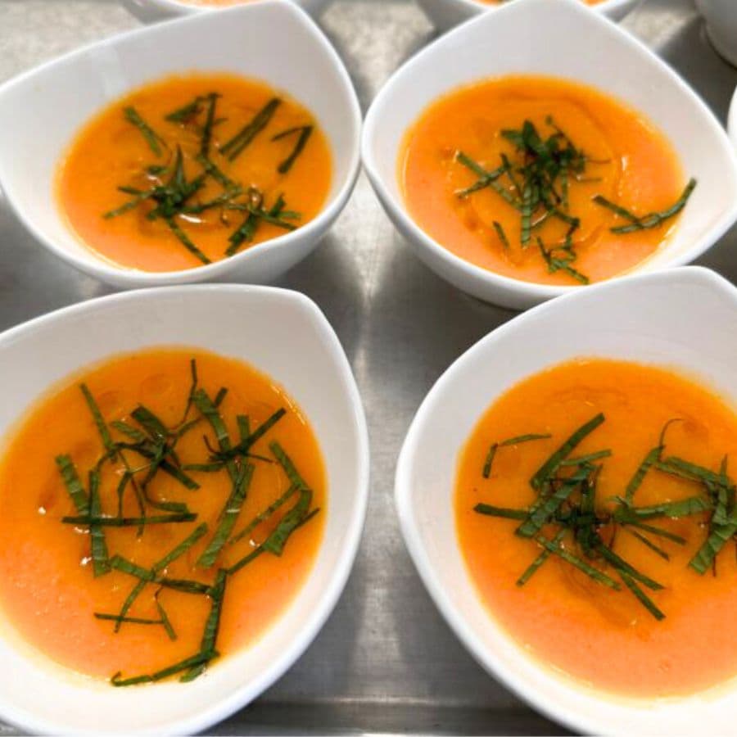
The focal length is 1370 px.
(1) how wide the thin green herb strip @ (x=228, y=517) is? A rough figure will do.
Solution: Looks like 4 mm.
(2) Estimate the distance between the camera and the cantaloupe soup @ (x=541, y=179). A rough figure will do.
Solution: Roughly 423 mm.
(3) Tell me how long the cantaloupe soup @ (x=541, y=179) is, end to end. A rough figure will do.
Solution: Looks like 90 mm.
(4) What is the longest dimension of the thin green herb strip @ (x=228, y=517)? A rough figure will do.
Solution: Around 30 mm, longest side.
